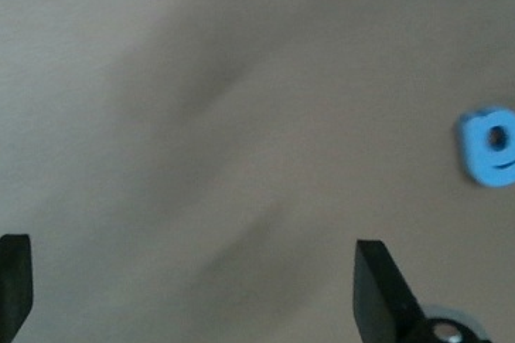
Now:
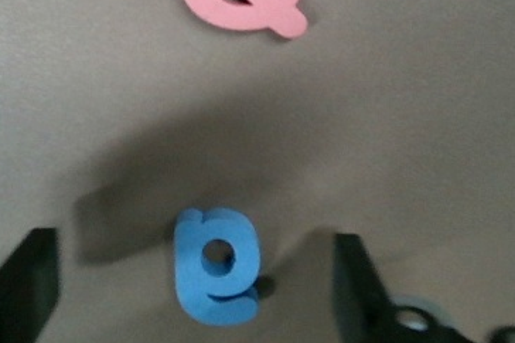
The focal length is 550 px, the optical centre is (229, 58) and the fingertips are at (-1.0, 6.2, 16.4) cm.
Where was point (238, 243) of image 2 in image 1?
[510, 126]
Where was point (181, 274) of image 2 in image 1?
[471, 156]
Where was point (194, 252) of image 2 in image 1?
[478, 139]
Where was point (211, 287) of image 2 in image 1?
[494, 160]
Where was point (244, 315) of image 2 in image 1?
out of view
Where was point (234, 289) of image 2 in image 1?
[511, 158]
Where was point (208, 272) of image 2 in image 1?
[491, 150]
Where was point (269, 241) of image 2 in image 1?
out of view
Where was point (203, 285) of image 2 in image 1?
[488, 160]
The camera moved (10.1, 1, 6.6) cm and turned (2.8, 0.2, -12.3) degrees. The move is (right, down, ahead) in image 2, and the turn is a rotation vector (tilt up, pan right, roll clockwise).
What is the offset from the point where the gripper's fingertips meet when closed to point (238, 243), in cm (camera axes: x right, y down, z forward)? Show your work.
Match in image 1: (510, 126)
Lens distortion: small
Without the rotation = (510, 126) rotated by (-2.8, -0.2, 12.3) degrees = (486, 212)
Parallax in x = 486 − 238 = 248 px
Pixels from centre = 486 − 229 = 257 px
Depth = (focal length × move right − pixels from centre × move ahead) ÷ parallax = (550 × 10.1 − 257 × 6.6) ÷ 248 = (5555 − 1696.2) ÷ 248 = 3858.8 ÷ 248 = 15.6 cm
Right of the camera = (x − centre x) × depth ÷ focal length = (238 − 229) × 15.6 ÷ 550 = 0.3 cm
Down from the camera = (y − centre y) × depth ÷ focal length = (243 − 58) × 15.6 ÷ 550 = 5.2 cm
Offset = (right, down, depth) − fingertips = (0.3, 5.2, 15.6) − (-1.0, 6.2, 16.4) = (1.3, -1.0, -0.8) cm
Would closing now pinch that exact spot? maybe
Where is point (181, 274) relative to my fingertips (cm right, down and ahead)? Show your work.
Match in image 1: (471, 156)
Lens distortion: small
Without the rotation = (471, 156) rotated by (-2.8, -0.2, 12.3) degrees = (442, 234)
Parallax in x = 442 − 181 = 261 px
Pixels from centre = 442 − 229 = 213 px
Depth = (focal length × move right − pixels from centre × move ahead) ÷ parallax = (550 × 10.1 − 213 × 6.6) ÷ 261 = (5555 − 1405.8) ÷ 261 = 4149.2 ÷ 261 = 15.9 cm
Right of the camera = (x − centre x) × depth ÷ focal length = (181 − 229) × 15.9 ÷ 550 = -1.4 cm
Down from the camera = (y − centre y) × depth ÷ focal length = (274 − 58) × 15.9 ÷ 550 = 6.2 cm
Offset = (right, down, depth) − fingertips = (-1.4, 6.2, 15.9) − (-1.0, 6.2, 16.4) = (-0.4, 0.0, -0.5) cm
Would closing now pinch that exact spot? yes
